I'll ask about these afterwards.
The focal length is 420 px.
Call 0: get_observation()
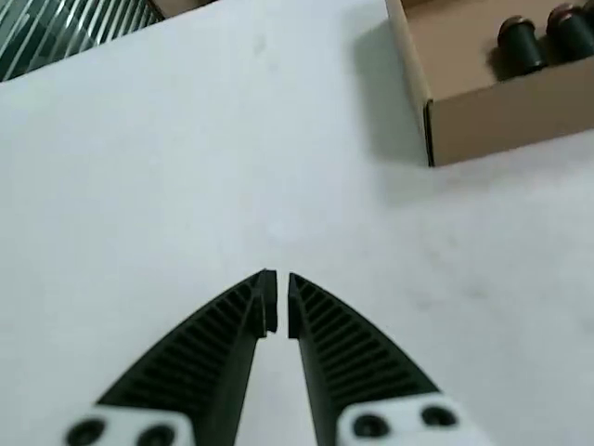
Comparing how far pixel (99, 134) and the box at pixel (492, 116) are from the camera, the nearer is the box at pixel (492, 116).
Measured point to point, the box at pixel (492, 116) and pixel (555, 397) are 12.8 cm apart.
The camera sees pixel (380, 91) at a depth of 28.0 cm.
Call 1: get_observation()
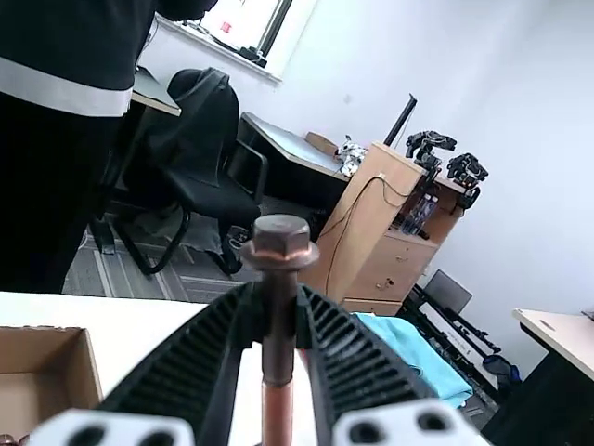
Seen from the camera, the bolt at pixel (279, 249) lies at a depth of 11.0 cm.
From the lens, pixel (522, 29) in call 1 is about 271.3 cm away.
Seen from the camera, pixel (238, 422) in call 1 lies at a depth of 42.3 cm.
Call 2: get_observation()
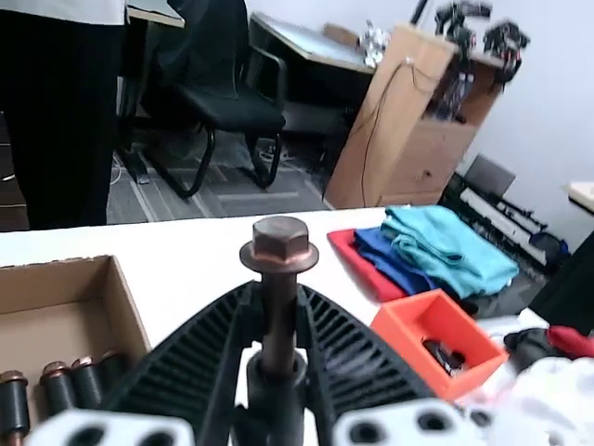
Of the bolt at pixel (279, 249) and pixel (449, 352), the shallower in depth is the bolt at pixel (279, 249).
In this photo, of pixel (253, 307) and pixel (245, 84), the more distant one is pixel (245, 84).
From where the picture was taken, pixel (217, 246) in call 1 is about 211.4 cm away.
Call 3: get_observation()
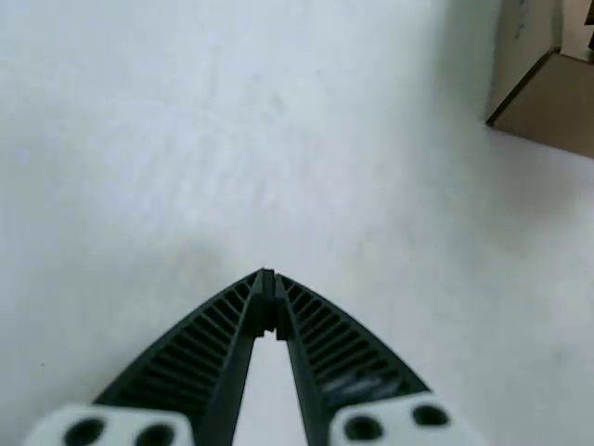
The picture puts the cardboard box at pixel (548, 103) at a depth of 18.1 cm.
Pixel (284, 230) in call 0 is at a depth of 24.9 cm.
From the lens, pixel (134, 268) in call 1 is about 165.2 cm away.
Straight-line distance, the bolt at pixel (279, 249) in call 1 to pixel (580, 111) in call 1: 287.2 cm.
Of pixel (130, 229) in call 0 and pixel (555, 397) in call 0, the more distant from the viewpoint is pixel (130, 229) in call 0.
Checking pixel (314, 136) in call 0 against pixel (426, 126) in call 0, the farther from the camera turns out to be pixel (314, 136) in call 0.
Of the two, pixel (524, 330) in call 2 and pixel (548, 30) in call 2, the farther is pixel (548, 30) in call 2.
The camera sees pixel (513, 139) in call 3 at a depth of 20.3 cm.
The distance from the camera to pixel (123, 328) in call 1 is 45.1 cm.
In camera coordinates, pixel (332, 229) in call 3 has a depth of 17.8 cm.
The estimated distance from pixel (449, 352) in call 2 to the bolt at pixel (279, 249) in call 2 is 42.3 cm.
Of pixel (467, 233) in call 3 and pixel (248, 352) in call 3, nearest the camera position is pixel (248, 352) in call 3.
